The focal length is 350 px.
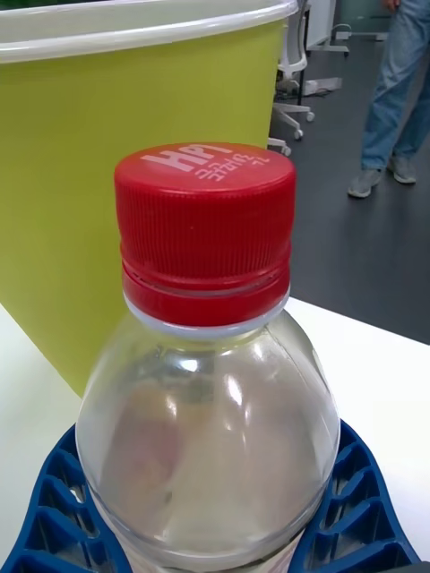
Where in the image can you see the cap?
(204, 228)

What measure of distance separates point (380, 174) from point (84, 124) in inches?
85.59

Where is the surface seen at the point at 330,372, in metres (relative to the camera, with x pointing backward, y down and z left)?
(-0.277, 0.065, -0.094)

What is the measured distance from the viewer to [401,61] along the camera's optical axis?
1545mm

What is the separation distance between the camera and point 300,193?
2030 millimetres

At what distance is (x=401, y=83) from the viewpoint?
1.608m

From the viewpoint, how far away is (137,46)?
0.093 metres

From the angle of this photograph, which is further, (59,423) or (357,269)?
(357,269)

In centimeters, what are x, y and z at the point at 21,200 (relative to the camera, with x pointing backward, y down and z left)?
(-12.0, -3.1, 6.6)

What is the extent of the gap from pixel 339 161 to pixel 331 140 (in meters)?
0.383

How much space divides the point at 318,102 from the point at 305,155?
1.295 metres

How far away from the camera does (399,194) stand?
195.3 centimetres

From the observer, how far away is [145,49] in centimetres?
9.5

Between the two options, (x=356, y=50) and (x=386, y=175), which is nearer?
(x=386, y=175)

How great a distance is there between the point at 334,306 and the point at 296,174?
46.37 inches

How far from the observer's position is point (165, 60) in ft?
0.326

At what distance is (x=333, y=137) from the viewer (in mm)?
2649

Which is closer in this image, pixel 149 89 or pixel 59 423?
pixel 149 89
